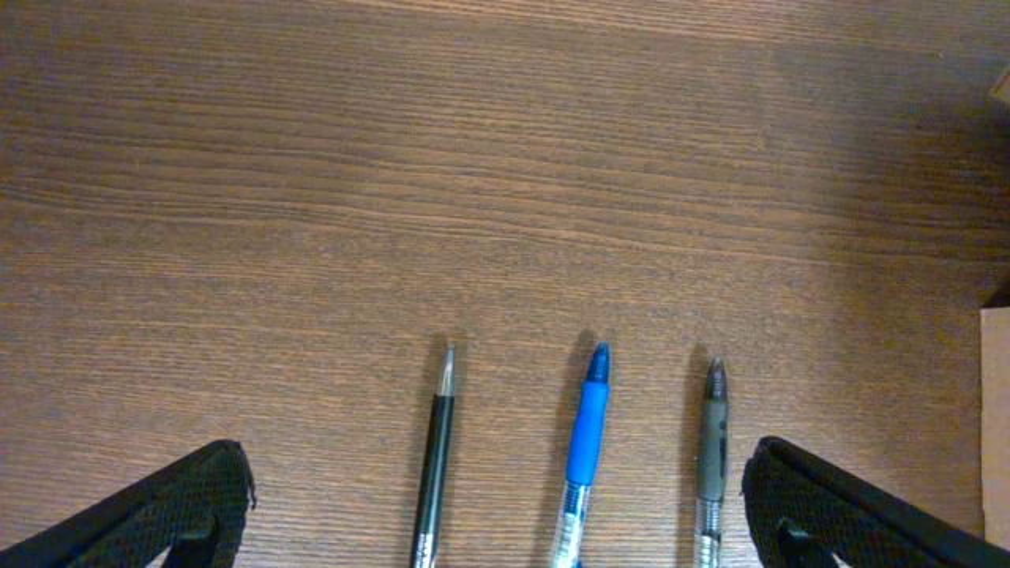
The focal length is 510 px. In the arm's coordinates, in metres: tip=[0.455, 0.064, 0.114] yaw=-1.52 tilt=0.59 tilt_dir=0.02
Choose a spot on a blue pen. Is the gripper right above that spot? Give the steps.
Blue pen: pixel (587, 434)
Spot straight below the gripper: (494, 403)
Gap right in the picture ≈ 0.037 m
Gap up in the picture ≈ -0.012 m
Picture right, in the arm's axes = (cos(yaw), sin(yaw)) = (cos(-1.52), sin(-1.52)) = (0.051, -0.999)
Picture up, in the arm's axes = (-sin(yaw), cos(yaw)) = (0.999, 0.051)
Move = gap right * picture right + gap up * picture up = 0.037 * (0.051, -0.999) + (-0.012) * (0.999, 0.051) = (-0.010, -0.038) m
New position = tip + move = (0.455, 0.064) + (-0.010, -0.038) = (0.445, 0.026) m
Distance to move = sqrt((-0.010)^2 + (-0.038)^2) = 0.039 m
Lined up (within 0.02 m)? 0.039 >= 0.02, so no
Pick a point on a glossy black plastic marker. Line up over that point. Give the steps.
Glossy black plastic marker: pixel (439, 423)
Spot straight below the gripper: (494, 403)
Gap right in the picture ≈ -0.022 m
Gap up in the picture ≈ -0.009 m
Picture right, in the arm's axes = (cos(yaw), sin(yaw)) = (cos(-1.52), sin(-1.52)) = (0.051, -0.999)
Picture up, in the arm's axes = (-sin(yaw), cos(yaw)) = (0.999, 0.051)
Move = gap right * picture right + gap up * picture up = -0.022 * (0.051, -0.999) + (-0.009) * (0.999, 0.051) = (-0.010, 0.022) m
New position = tip + move = (0.455, 0.064) + (-0.010, 0.022) = (0.445, 0.086) m
Distance to move = sqrt((-0.010)^2 + 0.022^2) = 0.024 m
Lined up before moving (within 0.02 m)? 0.024 >= 0.02, so no
